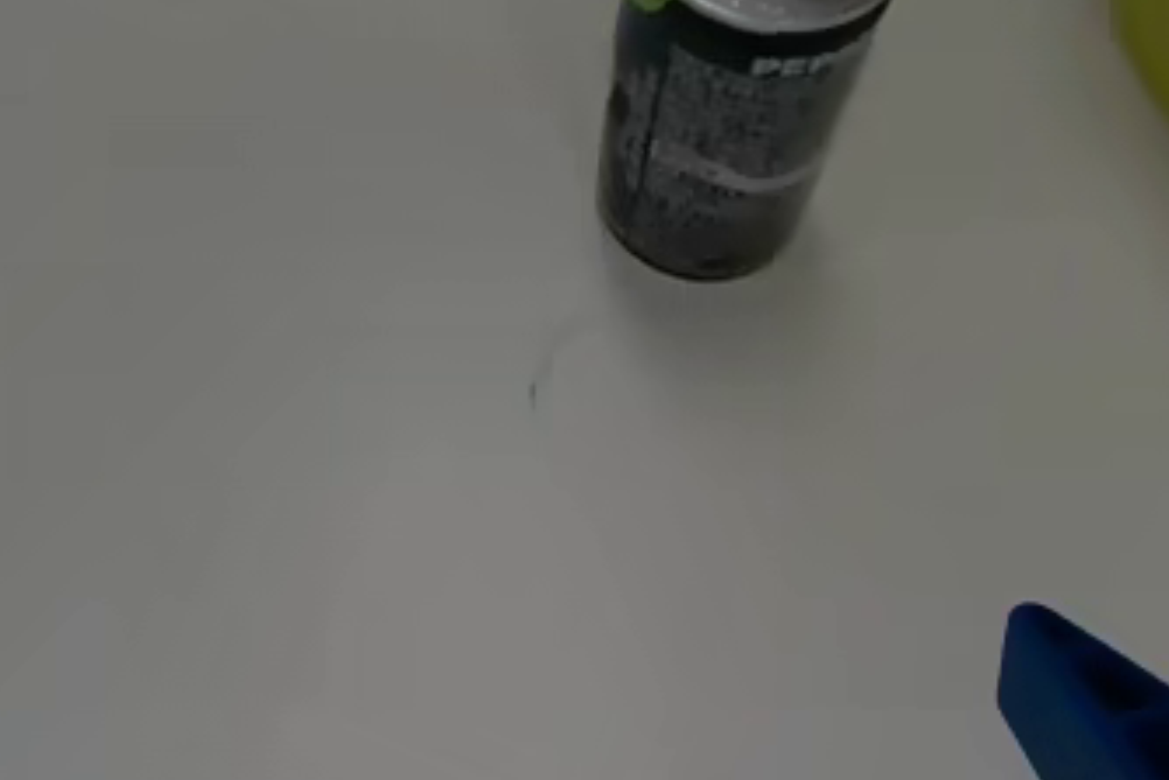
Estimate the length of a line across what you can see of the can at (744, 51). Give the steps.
True size ≈ 4.7 cm
Endpoints: (625, 2), (845, 93)
Size in pixels = √((845 - 625)² + (93 - 2)²) = 238 px
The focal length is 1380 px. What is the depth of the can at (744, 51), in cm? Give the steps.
Distance from the camera = focal length · true size / size in pixels = 1380 · 4.7 / 238 = 27.3 cm
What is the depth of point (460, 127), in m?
0.349
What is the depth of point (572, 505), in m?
0.304
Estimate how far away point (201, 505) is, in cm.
29.8
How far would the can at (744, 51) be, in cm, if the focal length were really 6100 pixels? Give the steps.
Distance from the camera = focal length · true size / size in pixels = 6100 · 4.7 / 238 = 120.5 cm
